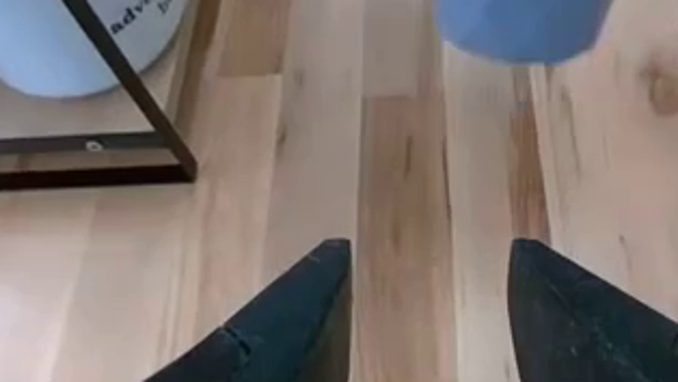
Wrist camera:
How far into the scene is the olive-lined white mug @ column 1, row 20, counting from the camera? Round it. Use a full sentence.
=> Along the camera's viewing axis, the olive-lined white mug @ column 1, row 20 is 28 centimetres out.
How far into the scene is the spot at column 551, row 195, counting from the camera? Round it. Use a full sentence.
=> Along the camera's viewing axis, the spot at column 551, row 195 is 32 centimetres out.
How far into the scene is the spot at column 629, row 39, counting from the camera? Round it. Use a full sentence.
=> Along the camera's viewing axis, the spot at column 629, row 39 is 36 centimetres out.
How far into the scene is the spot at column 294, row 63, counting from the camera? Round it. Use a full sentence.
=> Along the camera's viewing axis, the spot at column 294, row 63 is 39 centimetres out.
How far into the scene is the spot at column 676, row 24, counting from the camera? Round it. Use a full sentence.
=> Along the camera's viewing axis, the spot at column 676, row 24 is 36 centimetres out.
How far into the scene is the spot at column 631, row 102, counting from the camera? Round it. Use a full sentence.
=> Along the camera's viewing axis, the spot at column 631, row 102 is 34 centimetres out.
